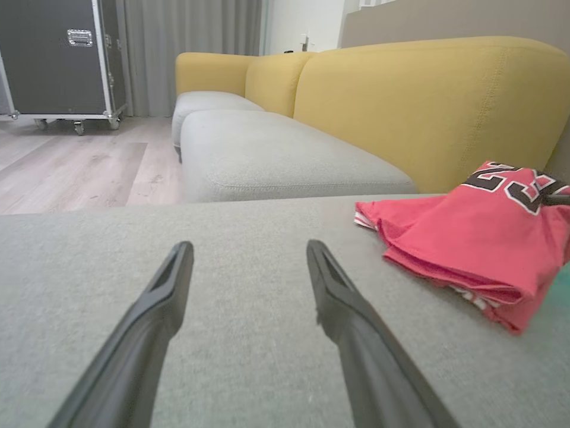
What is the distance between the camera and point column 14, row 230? ~28.5 cm
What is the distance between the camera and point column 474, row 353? ~21.6 cm
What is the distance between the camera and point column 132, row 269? ~24.3 cm
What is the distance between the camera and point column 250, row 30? ~322.3 cm
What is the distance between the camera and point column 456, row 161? ~74.8 cm
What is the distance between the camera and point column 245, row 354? ~18.5 cm
